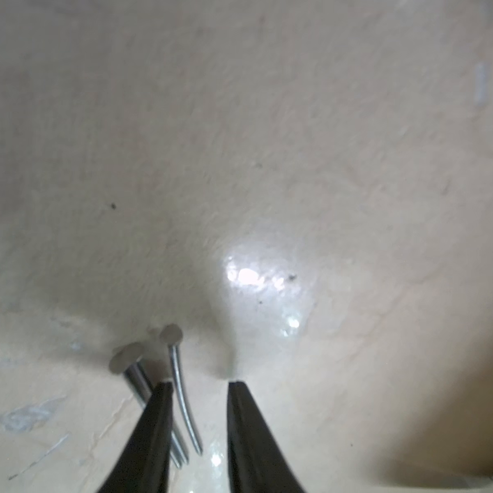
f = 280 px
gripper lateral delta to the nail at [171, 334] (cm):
left: 1
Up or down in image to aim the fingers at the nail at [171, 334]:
up
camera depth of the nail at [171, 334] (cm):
9
